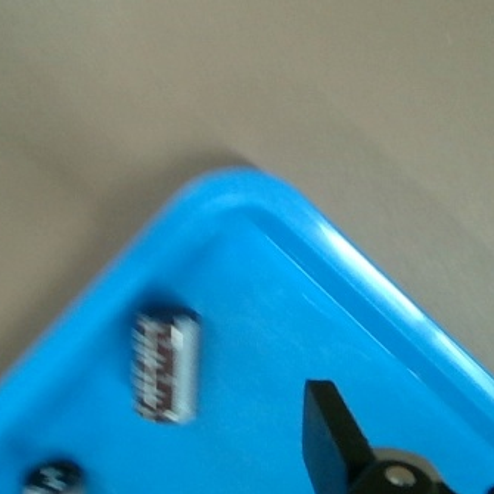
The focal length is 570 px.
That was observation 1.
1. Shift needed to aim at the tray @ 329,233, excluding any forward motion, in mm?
75 right, 40 up
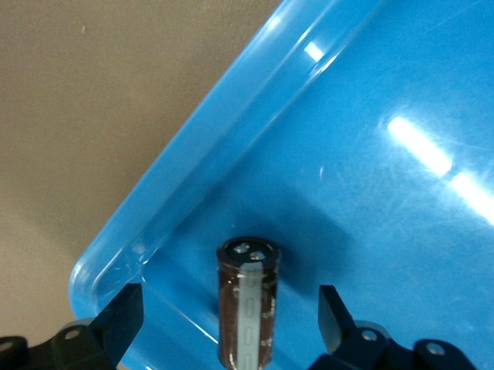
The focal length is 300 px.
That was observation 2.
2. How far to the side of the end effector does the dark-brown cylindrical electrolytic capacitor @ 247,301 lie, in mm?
9 right
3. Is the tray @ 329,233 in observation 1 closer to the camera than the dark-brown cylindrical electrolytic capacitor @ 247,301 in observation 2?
No
